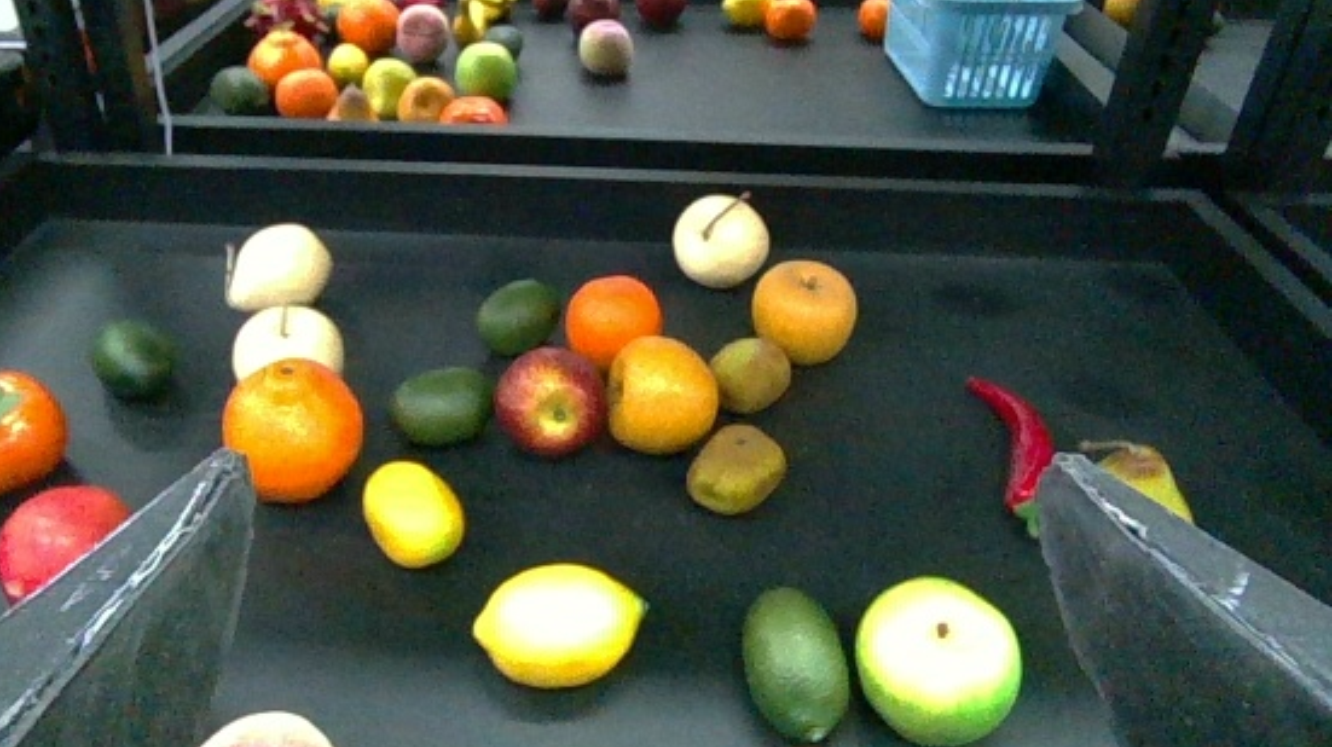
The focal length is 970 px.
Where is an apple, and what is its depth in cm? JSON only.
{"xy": [549, 400], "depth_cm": 70.2}
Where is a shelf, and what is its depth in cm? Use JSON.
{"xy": [1236, 404], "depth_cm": 78.8}
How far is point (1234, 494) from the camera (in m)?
0.695
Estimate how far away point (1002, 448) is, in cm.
73.7
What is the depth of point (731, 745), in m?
0.525
